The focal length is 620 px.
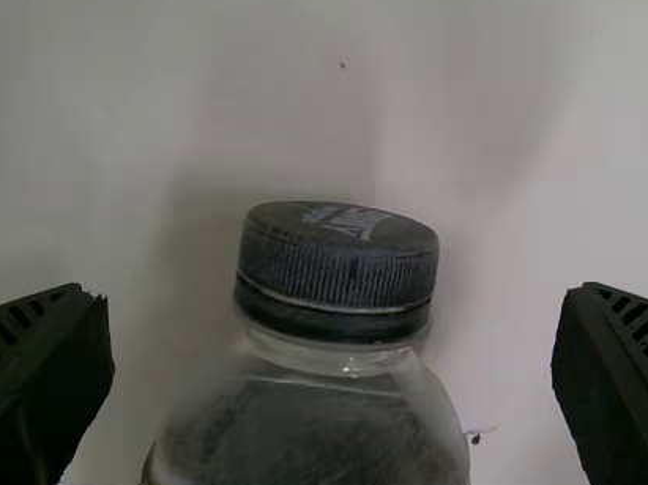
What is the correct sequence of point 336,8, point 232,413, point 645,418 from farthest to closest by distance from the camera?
point 336,8 > point 232,413 > point 645,418

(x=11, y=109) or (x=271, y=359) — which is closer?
(x=271, y=359)

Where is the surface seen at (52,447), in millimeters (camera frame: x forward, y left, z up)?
(98, 42, -32)

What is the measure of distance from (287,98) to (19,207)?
0.071 m

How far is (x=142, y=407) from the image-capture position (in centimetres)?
16.9

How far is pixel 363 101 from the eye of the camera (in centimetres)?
14.6

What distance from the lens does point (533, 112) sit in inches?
5.73

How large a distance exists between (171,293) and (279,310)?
6.2 centimetres

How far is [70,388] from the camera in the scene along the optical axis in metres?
0.103

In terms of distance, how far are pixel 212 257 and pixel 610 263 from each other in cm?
10.3

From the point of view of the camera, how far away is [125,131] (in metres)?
0.150

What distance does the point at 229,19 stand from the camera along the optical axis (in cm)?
14.3

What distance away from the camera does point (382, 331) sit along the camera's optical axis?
0.349 ft

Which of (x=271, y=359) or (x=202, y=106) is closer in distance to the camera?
(x=271, y=359)

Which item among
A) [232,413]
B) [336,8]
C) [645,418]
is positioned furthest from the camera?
[336,8]

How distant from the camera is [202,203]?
15.4cm

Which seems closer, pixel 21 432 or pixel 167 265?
pixel 21 432

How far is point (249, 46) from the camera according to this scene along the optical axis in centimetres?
14.4

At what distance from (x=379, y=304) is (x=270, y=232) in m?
0.023

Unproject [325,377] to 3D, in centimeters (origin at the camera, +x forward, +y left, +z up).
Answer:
(11.1, 0.0, -2.4)

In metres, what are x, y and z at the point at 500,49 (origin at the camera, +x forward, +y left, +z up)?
(0.142, -0.042, 0.046)

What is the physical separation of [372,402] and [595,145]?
0.087 meters

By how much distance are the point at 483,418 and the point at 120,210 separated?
0.361 feet
